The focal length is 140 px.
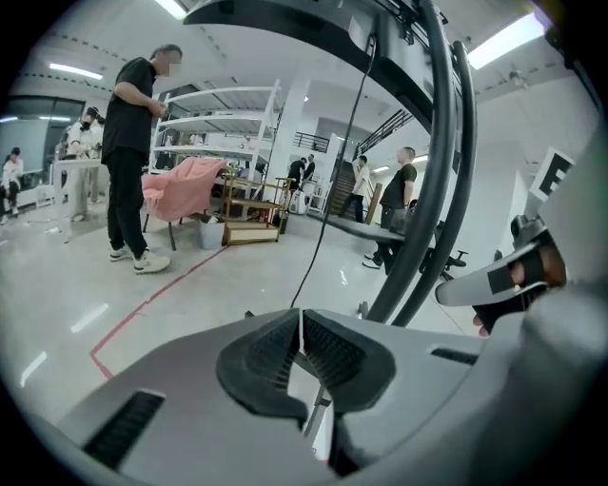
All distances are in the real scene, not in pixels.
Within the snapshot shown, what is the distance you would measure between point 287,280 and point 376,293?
0.83 metres

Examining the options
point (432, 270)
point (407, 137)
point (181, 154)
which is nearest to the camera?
point (432, 270)

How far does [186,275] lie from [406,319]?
3.972ft

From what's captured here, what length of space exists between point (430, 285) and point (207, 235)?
4.888 feet

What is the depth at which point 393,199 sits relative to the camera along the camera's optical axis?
1565 mm

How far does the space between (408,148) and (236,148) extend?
2.28 metres

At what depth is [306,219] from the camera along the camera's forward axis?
2293 mm

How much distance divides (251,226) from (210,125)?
5.732ft

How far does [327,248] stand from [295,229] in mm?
614

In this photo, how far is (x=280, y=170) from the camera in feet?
6.29

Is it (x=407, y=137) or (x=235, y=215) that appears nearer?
(x=235, y=215)

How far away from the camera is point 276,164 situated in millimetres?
1881

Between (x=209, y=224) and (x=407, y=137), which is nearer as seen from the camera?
(x=209, y=224)

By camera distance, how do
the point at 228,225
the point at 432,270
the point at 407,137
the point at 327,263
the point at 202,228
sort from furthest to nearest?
the point at 407,137
the point at 327,263
the point at 228,225
the point at 202,228
the point at 432,270

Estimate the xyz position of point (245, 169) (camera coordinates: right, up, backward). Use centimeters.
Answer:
(-74.2, 94.0, -164.9)

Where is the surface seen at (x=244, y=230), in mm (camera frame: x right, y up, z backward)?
(-620, 128, -1419)

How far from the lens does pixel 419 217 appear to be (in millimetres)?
220

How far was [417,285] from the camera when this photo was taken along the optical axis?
0.38 meters

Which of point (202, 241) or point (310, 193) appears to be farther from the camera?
point (310, 193)

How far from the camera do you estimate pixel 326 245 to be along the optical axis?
2204mm

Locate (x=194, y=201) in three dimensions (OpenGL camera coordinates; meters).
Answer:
(-1.019, 0.390, -1.120)

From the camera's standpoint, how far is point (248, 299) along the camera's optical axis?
809 millimetres

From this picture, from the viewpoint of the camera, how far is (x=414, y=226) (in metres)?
0.23
